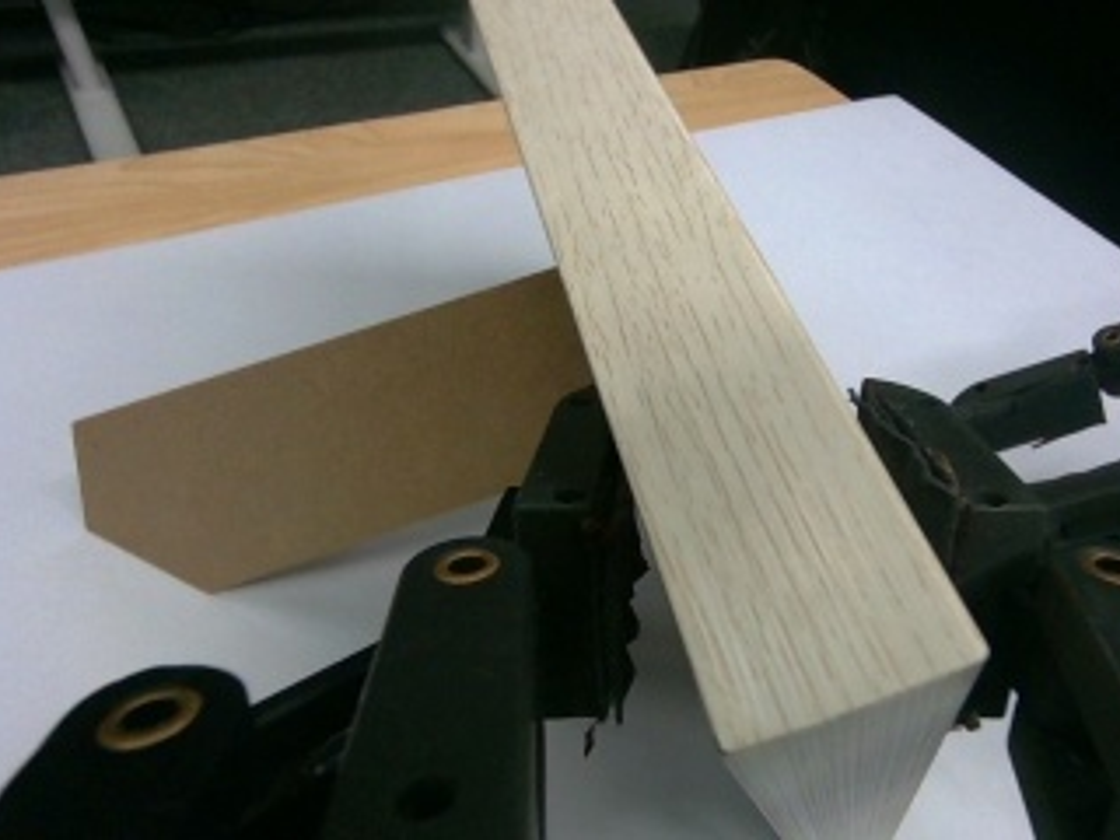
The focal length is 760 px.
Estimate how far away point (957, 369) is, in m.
0.371
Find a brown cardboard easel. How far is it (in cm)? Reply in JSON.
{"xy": [316, 449], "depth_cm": 19.8}
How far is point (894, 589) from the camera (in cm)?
6.6
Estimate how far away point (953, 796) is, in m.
0.234
